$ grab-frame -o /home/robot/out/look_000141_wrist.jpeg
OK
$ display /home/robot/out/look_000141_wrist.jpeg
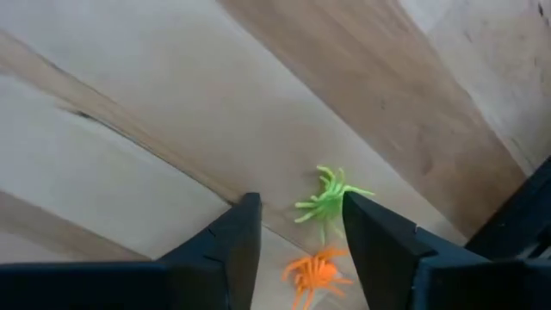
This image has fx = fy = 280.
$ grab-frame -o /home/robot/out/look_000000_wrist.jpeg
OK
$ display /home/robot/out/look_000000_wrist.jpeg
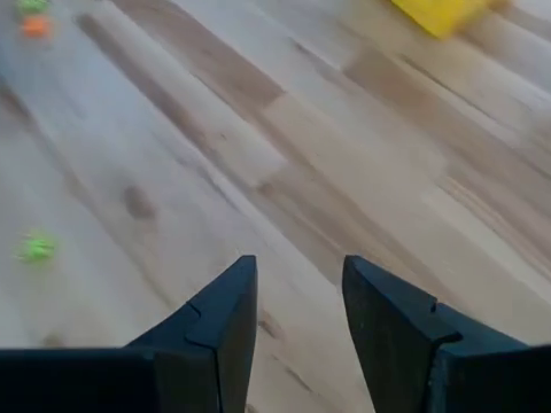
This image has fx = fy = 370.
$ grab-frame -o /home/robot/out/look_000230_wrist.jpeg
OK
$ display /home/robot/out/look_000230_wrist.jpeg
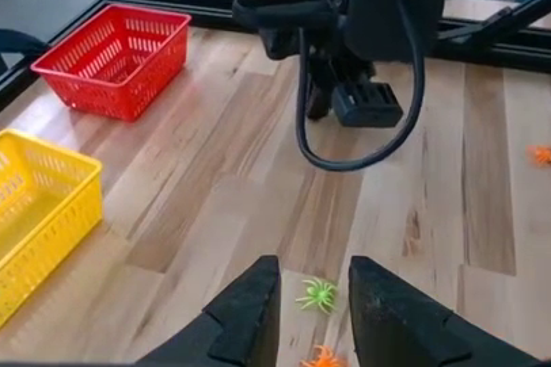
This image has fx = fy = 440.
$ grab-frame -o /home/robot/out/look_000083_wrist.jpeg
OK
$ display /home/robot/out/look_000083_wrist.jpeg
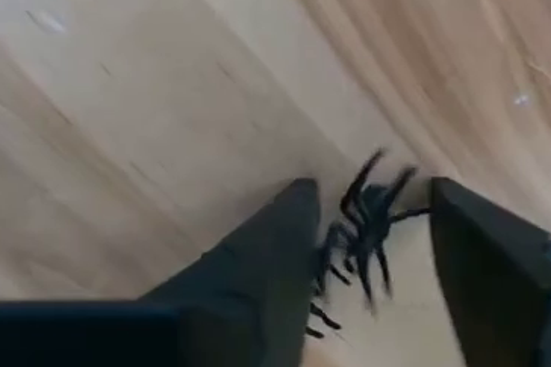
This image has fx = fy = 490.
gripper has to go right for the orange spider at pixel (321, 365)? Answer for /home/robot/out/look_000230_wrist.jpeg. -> yes
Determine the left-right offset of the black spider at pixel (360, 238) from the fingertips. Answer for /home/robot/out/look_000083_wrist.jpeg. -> 4 mm left, roughly.
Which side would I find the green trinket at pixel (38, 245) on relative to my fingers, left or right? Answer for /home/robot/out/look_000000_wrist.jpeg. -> That's left.
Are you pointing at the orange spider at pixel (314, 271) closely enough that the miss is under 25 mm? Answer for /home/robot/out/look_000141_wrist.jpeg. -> no
